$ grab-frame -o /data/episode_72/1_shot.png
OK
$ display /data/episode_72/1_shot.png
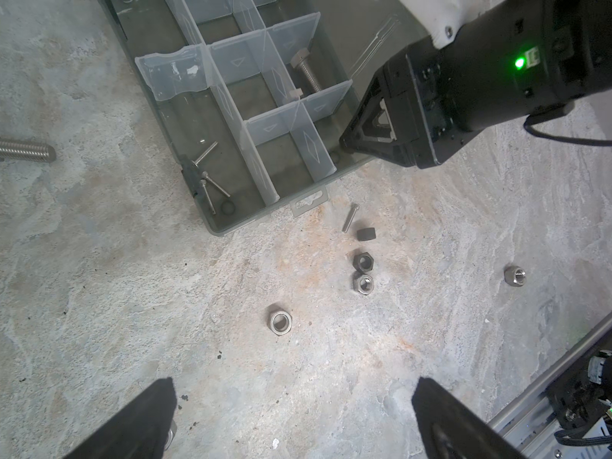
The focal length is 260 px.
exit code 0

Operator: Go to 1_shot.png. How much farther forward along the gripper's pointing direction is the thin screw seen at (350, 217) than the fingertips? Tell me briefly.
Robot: About 0.224 m.
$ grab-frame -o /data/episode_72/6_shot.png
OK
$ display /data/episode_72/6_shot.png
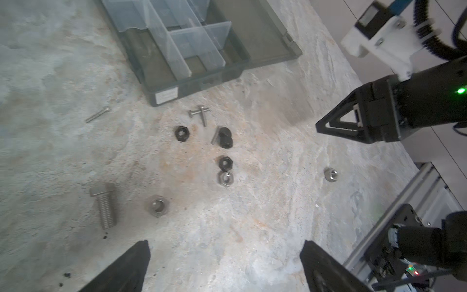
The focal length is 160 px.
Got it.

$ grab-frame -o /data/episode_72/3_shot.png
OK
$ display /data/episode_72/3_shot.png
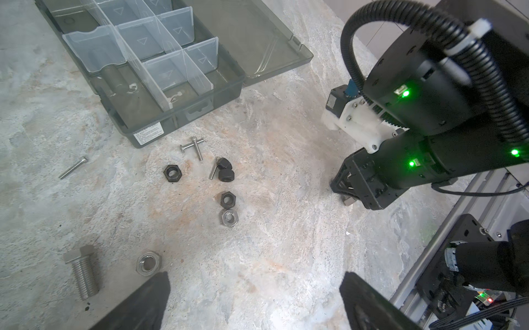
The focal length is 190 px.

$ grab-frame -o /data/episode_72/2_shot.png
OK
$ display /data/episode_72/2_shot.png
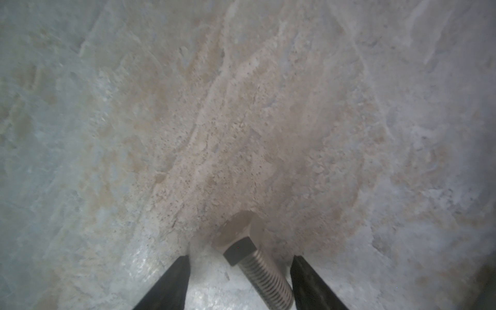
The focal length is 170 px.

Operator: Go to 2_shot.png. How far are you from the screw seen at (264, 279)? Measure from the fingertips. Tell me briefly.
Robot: Around 0.015 m, I'd say.
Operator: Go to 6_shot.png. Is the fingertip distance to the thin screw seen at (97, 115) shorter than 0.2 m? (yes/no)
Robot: No
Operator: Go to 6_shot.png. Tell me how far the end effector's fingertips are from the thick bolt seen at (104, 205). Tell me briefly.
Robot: 0.173 m away.
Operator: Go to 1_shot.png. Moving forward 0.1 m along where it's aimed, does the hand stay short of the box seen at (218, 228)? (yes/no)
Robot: Yes
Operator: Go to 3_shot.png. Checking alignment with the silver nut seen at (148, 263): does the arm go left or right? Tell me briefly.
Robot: From what I can see, left.
